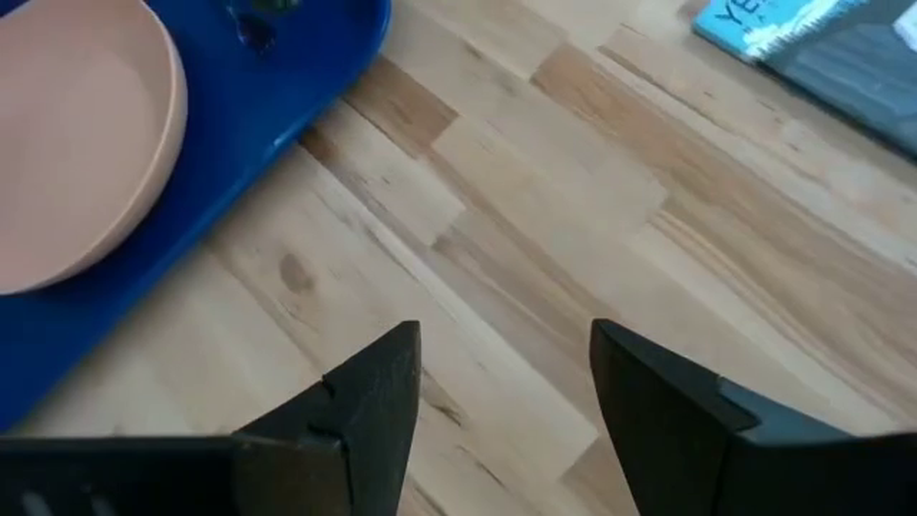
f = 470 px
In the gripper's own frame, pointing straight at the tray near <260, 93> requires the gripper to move up.
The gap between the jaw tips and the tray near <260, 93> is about 33.1 centimetres.
